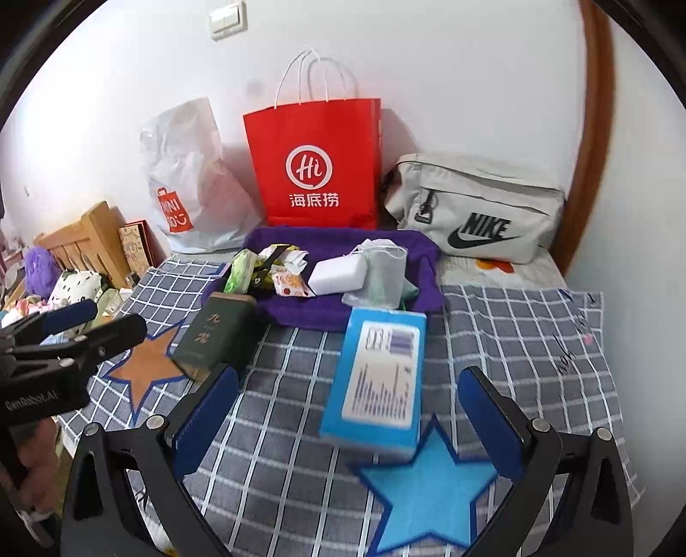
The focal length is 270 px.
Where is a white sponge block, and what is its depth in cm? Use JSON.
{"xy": [344, 273], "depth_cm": 37.8}
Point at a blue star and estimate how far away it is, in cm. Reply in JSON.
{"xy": [429, 495], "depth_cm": 19.6}
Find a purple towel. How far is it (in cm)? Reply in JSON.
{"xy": [322, 312], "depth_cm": 34.3}
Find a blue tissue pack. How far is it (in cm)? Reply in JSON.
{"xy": [372, 408], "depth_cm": 22.5}
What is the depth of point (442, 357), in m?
0.32
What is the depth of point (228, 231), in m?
0.49
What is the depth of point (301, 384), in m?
0.30
